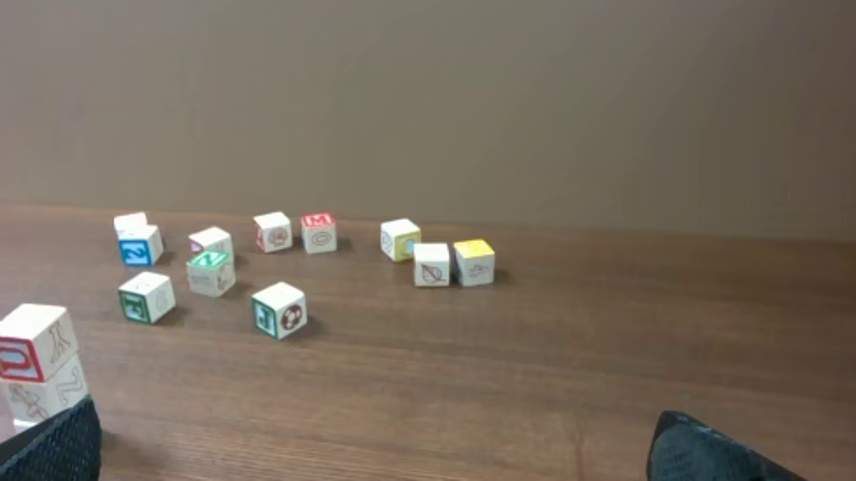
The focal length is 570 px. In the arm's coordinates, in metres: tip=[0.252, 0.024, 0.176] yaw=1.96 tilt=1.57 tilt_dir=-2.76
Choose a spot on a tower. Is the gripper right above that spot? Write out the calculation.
Tower: pixel (35, 366)
Spot straight below the gripper: below the picture
Offset right in the picture ~ -0.184 m
Offset up in the picture ~ 0.173 m
Picture right, in the arm's axes = (cos(yaw), sin(yaw)) = (cos(1.96), sin(1.96)) = (-0.379, 0.925)
Picture up, in the arm's axes = (-sin(yaw), cos(yaw)) = (-0.925, -0.379)
Move = offset right * picture right + offset up * picture up = -0.184 * (-0.379, 0.925) + 0.173 * (-0.925, -0.379) = (-0.090, -0.236) m
New position = tip + move = (0.252, 0.024) + (-0.090, -0.236) = (0.162, -0.212) m
Length of the move = sqrt((-0.090)**2 + (-0.236)**2) = 0.253 m
Lined up (within 0.02 m)? 0.253 >= 0.02, so no
